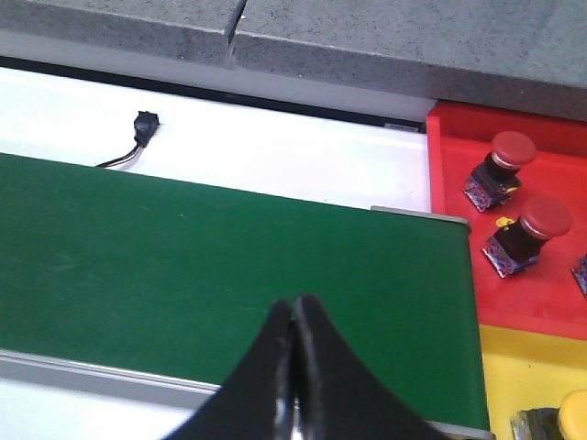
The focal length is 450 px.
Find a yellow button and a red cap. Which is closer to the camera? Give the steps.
Yellow button: at (573, 407), depth ≈ 26.6 cm
Red cap: at (547, 219), depth ≈ 34.8 cm
Depths: 26.6 < 34.8
Closer: yellow button
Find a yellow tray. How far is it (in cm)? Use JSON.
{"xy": [533, 368], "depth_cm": 35.5}
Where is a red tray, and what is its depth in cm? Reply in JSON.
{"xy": [541, 300], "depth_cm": 39.0}
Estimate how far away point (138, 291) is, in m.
0.300
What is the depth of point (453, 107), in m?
0.471
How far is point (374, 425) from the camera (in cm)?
6.2
